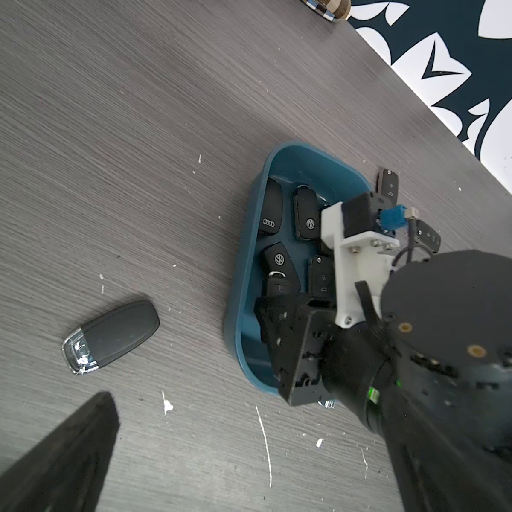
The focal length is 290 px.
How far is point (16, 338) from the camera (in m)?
0.236
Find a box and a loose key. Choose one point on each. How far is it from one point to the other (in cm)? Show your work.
Box: at (240, 275), depth ≈ 27.7 cm
Loose key: at (113, 337), depth ≈ 25.3 cm
Difference across the image ≈ 12.2 cm
Depth difference = 27.7 - 25.3 = 2.4 cm
Distance = sqrt(difference across the image^2 + depth difference^2) = sqrt(12.2^2 + 2.4^2) = 12.4 cm
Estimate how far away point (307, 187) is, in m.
0.381
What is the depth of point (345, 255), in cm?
21.7
